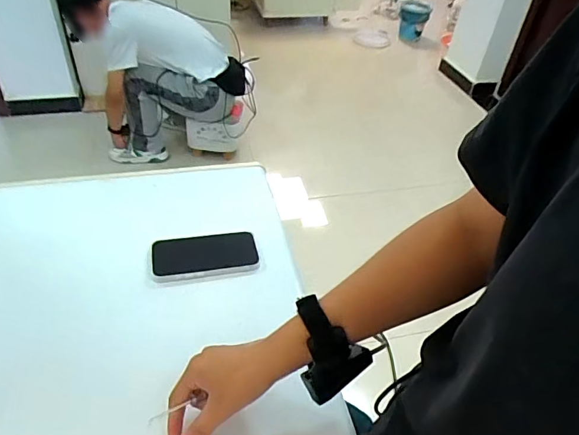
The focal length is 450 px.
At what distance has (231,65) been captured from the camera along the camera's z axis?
1981 mm

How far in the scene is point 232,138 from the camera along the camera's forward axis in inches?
87.17

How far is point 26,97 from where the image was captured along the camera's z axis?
2366 mm

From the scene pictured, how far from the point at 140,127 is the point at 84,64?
47.3cm

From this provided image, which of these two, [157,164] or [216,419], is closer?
[216,419]

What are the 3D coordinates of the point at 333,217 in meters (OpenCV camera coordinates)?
(0.211, 0.001, 2.142)

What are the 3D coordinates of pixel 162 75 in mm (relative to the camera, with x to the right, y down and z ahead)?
(-545, -607, 1920)

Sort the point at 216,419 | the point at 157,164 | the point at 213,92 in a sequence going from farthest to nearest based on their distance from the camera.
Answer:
the point at 157,164 → the point at 213,92 → the point at 216,419

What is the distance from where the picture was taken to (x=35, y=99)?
7.802 feet

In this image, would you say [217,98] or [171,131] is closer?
[217,98]

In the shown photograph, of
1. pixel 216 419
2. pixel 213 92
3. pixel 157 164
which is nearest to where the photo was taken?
pixel 216 419

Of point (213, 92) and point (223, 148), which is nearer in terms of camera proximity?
point (213, 92)

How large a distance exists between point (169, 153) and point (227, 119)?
0.374m

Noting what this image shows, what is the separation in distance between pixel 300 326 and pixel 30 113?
8.589 feet

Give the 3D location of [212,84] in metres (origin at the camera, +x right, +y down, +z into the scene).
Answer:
(-0.336, -0.581, 1.969)

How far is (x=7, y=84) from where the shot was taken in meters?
2.338

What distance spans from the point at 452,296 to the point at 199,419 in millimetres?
259

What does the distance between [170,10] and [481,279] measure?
1851mm

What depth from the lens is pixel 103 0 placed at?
187.3 cm

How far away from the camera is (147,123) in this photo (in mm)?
2058

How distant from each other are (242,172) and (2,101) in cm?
222.9

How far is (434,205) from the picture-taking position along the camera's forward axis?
7.526 feet

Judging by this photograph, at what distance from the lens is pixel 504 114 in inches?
12.09
